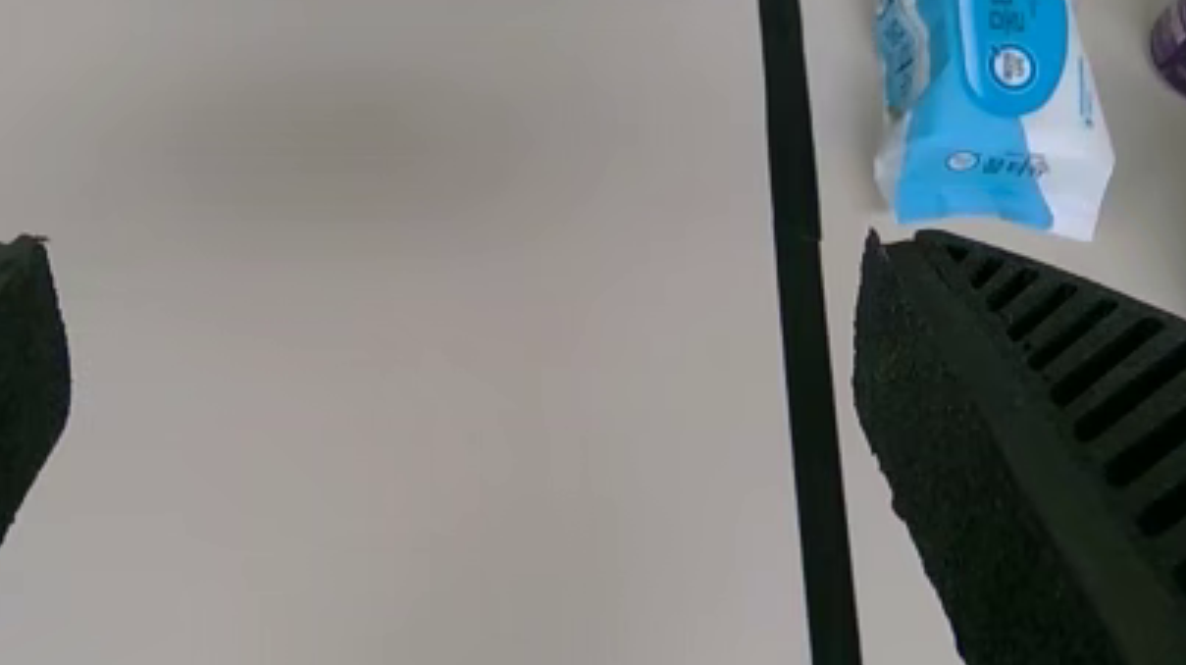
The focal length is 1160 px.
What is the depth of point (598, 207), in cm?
47.9
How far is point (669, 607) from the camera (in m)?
0.412
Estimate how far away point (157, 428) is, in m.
0.437
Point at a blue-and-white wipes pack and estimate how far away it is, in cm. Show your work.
Position in the image: (996, 133)
Opposite edges: (884, 70), (1087, 64)
Apparent size = √((1087 − 884)² + (70 − 64)²) = 203 px
Real size ≈ 7.9 cm
Depth = focal length × real size / apparent size = 1160 × 7.9 / 203 = 45.1 cm
